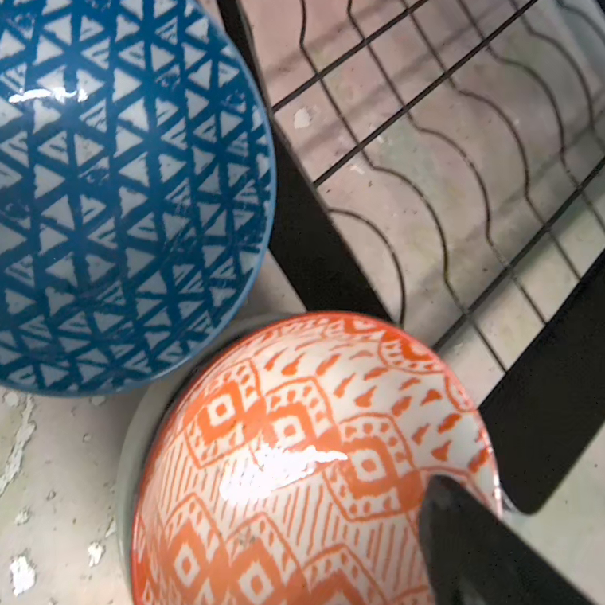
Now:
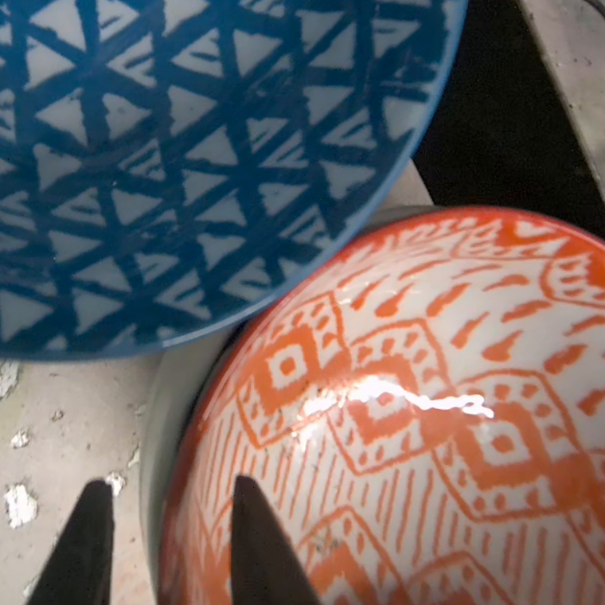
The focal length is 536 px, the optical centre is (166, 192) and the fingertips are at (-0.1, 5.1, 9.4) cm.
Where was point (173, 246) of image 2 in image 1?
[131, 340]
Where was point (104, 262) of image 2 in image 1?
[93, 350]
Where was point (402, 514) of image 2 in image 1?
[301, 518]
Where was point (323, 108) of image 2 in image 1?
[211, 258]
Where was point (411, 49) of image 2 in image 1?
[250, 226]
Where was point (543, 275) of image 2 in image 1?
[378, 351]
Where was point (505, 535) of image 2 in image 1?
[369, 530]
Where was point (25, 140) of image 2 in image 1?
[40, 285]
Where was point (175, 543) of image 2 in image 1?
[139, 535]
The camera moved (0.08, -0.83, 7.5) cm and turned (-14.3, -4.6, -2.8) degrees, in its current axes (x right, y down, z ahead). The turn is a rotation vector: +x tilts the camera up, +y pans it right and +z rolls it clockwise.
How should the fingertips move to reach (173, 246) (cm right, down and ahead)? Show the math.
Same point in image 1: (131, 340)
Lens distortion: small, but non-square pixels can throw off triangulation
Depth by eye ≈ 8.6 cm
Right of the camera = (x - centre x) * depth / focal length = (173 - 166) * 8.6 / 536 = 0.1 cm
Down from the camera = (y - centre y) * depth / focal length = (246 - 192) * 8.6 / 536 = 0.9 cm
From the fingertips = (right, down, depth) - fingertips = (0.1, 0.9, 8.6) - (-0.1, 5.1, 9.4) = (0.2, -4.2, -0.8) cm
If I closed now, would that point be between the fingertips? no
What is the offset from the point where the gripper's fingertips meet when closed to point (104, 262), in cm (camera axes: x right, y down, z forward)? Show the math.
Same point in image 1: (93, 350)
Lens distortion: small, but non-square pixels can throw off triangulation
Depth by eye ≈ 8.5 cm
Right of the camera = (x - centre x) * depth / focal length = (104 - 166) * 8.5 / 536 = -1.0 cm
Down from the camera = (y - centre y) * depth / focal length = (262 - 192) * 8.5 / 536 = 1.1 cm
From the fingertips = (right, down, depth) - fingertips = (-1.0, 1.1, 8.5) - (-0.1, 5.1, 9.4) = (-0.9, -4.0, -0.9) cm
If I closed now, would that point be between the fingertips? no
